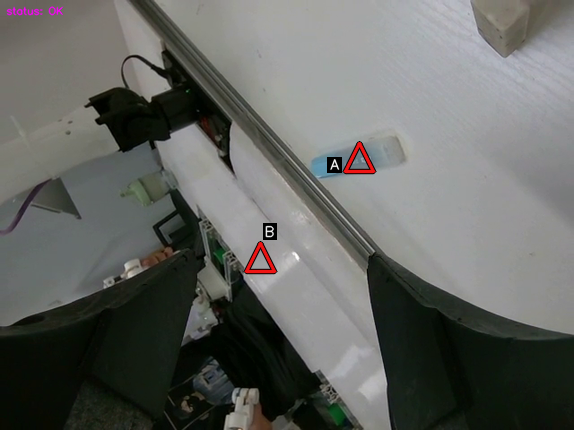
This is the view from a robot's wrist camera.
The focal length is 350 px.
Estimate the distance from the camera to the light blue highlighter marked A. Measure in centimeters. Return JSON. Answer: {"result_cm": 30.4}
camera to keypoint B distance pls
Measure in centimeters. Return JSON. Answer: {"result_cm": 76.2}
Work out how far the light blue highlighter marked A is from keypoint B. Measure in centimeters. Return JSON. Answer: {"result_cm": 49.8}
